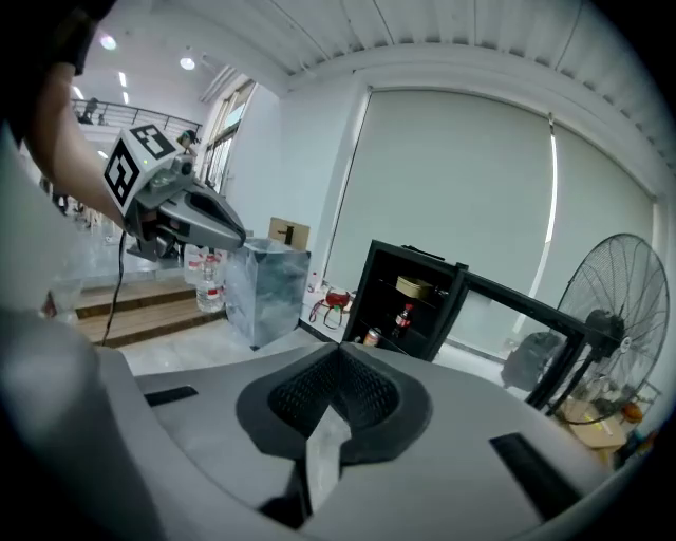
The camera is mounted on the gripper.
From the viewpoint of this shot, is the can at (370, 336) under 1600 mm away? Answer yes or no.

yes

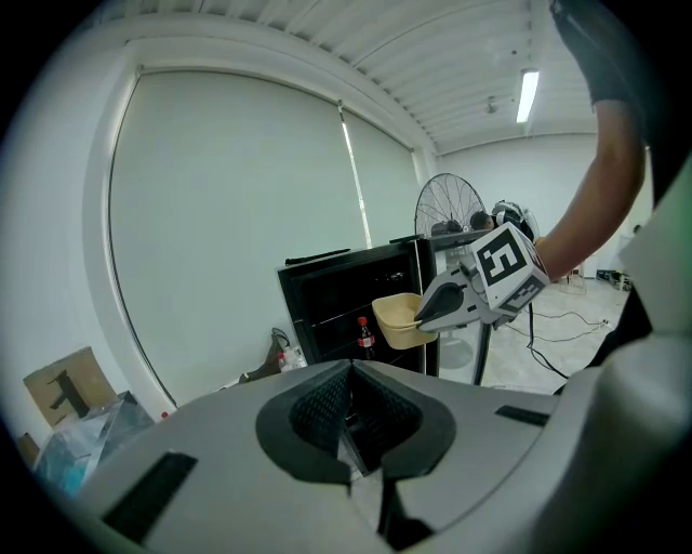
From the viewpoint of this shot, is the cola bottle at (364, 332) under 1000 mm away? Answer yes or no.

yes

